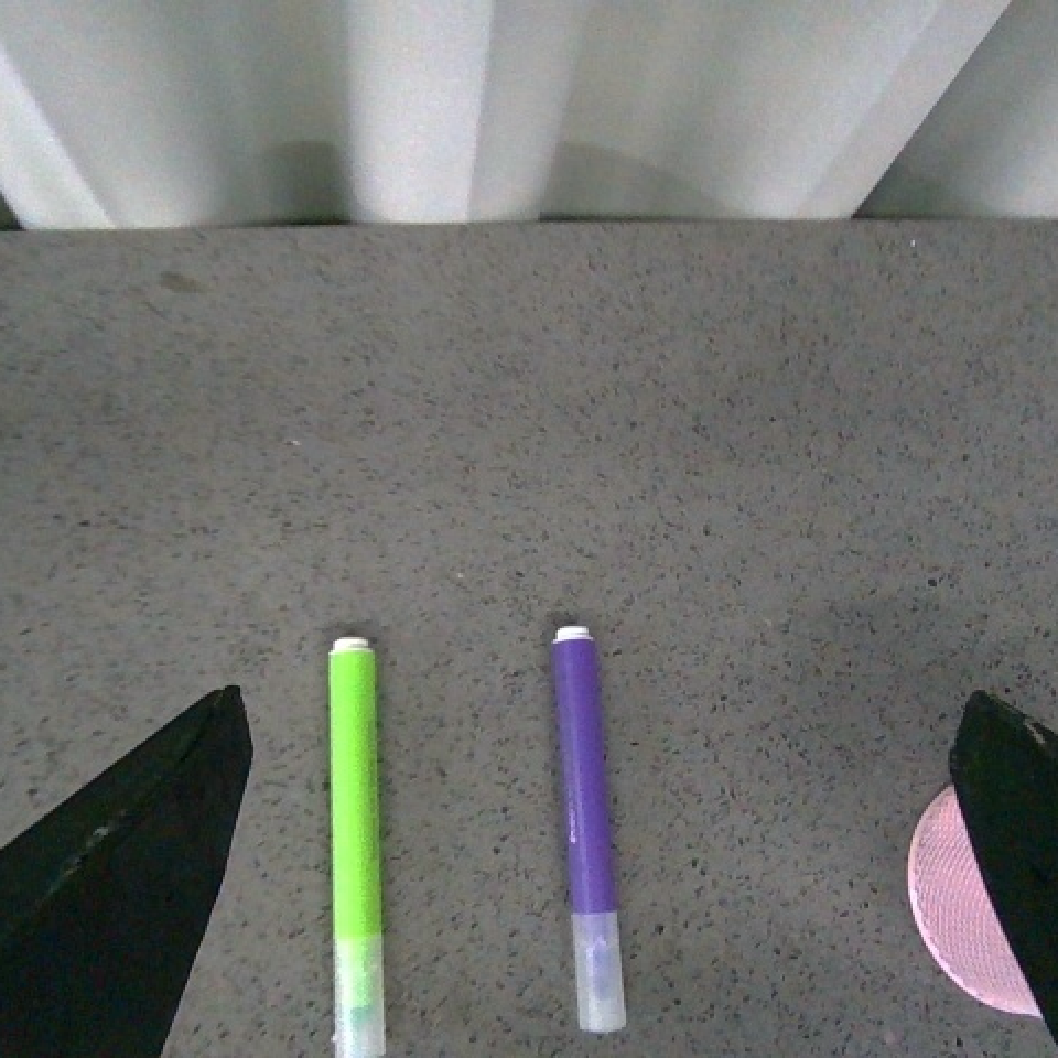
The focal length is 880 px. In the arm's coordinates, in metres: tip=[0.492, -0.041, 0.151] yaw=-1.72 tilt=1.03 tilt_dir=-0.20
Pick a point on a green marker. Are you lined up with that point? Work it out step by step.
Green marker: pixel (355, 827)
Where the gripper would land if lowered vertically: (469, 918)
Gap right in the image ~ -0.040 m
Gap up in the image ~ 0.025 m
Image right, in the arm's axes = (cos(yaw), sin(yaw)) = (cos(-1.72), sin(-1.72)) = (-0.149, -0.989)
Image up, in the arm's axes = (-sin(yaw), cos(yaw)) = (0.989, -0.149)
Move = gap right * image right + gap up * image up = -0.040 * (-0.149, -0.989) + 0.025 * (0.989, -0.149) = (0.031, 0.036) m
Goal = tip + move = (0.492, -0.041) + (0.031, 0.036) = (0.523, -0.005) m
Distance to move = sqrt(0.031**2 + 0.036**2) = 0.048 m
Lined up (within 0.02 m)? 0.048 >= 0.02, so no
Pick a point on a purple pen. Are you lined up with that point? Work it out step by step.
Purple pen: pixel (583, 814)
Where the gripper would land if lowered vertically: (469, 918)
Gap right in the image ~ 0.037 m
Gap up in the image ~ 0.033 m
Image right, in the arm's axes = (cos(yaw), sin(yaw)) = (cos(-1.72), sin(-1.72)) = (-0.149, -0.989)
Image up, in the arm's axes = (-sin(yaw), cos(yaw)) = (0.989, -0.149)
Move = gap right * image right + gap up * image up = 0.037 * (-0.149, -0.989) + 0.033 * (0.989, -0.149) = (0.027, -0.042) m
Goal = tip + move = (0.492, -0.041) + (0.027, -0.042) = (0.519, -0.083) m
Distance to move = sqrt(0.027**2 + (-0.042)**2) = 0.050 m
Lined up (within 0.02 m)? 0.050 >= 0.02, so no
